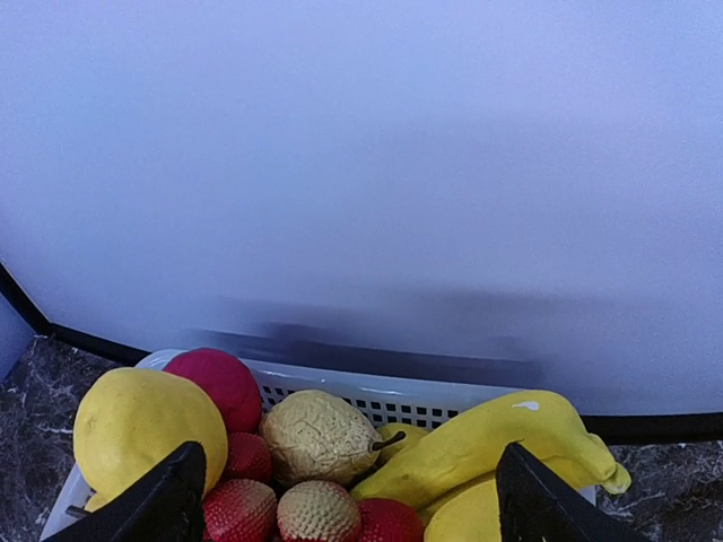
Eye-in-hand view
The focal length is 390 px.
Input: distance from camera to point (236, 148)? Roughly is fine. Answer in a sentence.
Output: In this image, the depth of point (236, 148) is roughly 21 centimetres.
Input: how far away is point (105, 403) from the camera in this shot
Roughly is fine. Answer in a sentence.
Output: Relative to the camera, point (105, 403) sits at a depth of 14 centimetres.
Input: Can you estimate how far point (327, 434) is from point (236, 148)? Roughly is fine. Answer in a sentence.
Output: The distance separating point (236, 148) and point (327, 434) is roughly 17 centimetres.
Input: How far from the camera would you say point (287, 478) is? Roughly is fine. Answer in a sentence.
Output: The estimated depth of point (287, 478) from the camera is 20 centimetres.
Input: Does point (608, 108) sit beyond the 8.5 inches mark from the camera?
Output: No.
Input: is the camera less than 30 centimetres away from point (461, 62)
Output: Yes.
